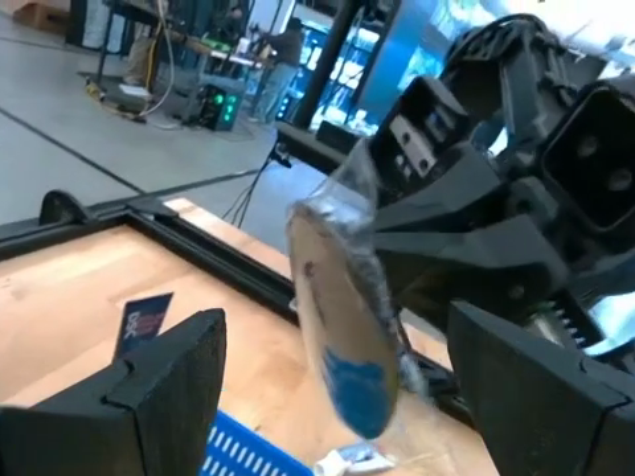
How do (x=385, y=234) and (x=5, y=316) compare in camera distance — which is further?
(x=5, y=316)

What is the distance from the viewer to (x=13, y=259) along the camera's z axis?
0.463 m

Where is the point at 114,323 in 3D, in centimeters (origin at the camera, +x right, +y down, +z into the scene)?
(-21.7, 9.1, 44.3)

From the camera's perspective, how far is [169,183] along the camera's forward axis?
3049 millimetres

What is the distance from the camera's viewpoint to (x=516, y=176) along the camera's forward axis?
193 millimetres

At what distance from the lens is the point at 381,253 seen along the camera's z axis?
151 millimetres

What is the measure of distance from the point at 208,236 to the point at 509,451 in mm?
620

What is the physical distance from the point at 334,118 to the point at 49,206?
70.3 cm

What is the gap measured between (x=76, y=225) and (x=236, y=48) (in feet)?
14.663

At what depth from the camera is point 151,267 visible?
0.559 metres

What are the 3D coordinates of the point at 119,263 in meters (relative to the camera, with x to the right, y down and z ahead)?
(-0.256, 0.033, 0.540)

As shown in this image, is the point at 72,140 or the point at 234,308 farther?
the point at 72,140

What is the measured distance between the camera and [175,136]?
13.299 feet

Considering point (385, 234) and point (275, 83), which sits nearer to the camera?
point (385, 234)

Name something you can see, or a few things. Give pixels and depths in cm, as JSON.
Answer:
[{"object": "packet", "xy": [351, 319], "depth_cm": 12.9}]

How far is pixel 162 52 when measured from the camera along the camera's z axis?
14.169 feet

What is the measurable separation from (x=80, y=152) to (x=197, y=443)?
3.276 meters

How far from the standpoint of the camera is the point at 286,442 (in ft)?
1.322
